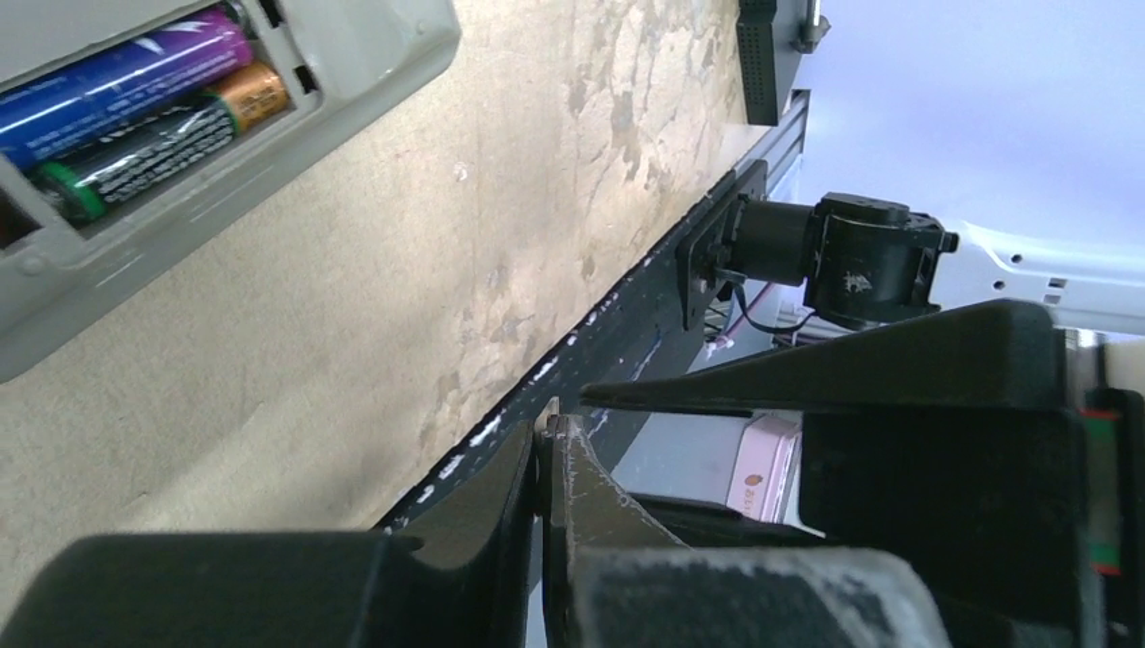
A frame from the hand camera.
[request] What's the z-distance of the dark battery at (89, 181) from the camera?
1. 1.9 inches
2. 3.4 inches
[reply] 2
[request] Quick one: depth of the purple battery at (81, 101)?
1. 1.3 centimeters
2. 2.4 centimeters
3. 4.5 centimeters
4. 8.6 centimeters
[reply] 4
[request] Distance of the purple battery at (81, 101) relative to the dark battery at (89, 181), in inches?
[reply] 0.5 inches
